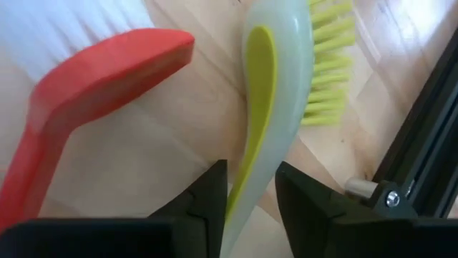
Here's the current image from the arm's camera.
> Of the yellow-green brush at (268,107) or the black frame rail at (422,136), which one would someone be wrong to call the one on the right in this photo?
The yellow-green brush
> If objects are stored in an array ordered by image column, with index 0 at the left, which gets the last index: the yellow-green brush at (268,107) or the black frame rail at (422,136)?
The black frame rail
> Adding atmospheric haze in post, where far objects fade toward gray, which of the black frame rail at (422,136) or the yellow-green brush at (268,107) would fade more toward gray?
The black frame rail
